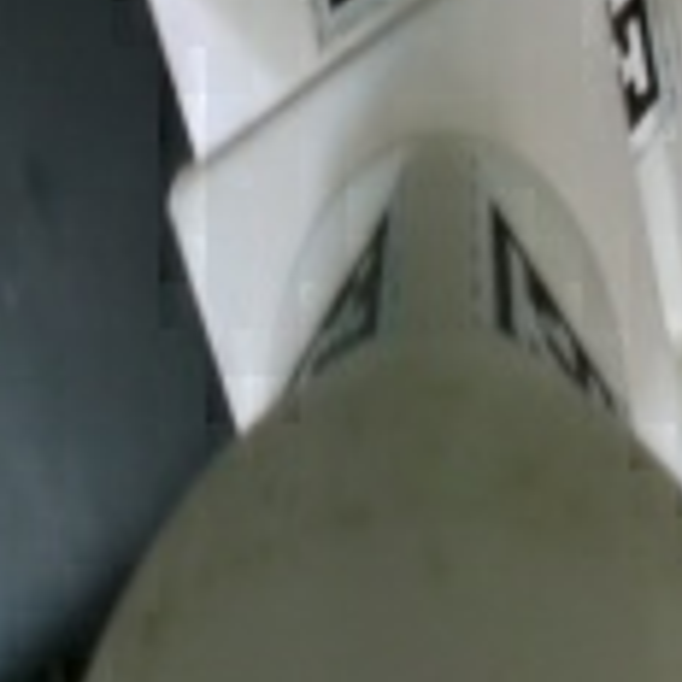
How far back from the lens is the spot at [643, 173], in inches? 6.5 inches
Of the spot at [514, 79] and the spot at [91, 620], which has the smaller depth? The spot at [514, 79]
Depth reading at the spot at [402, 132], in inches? 4.6 inches
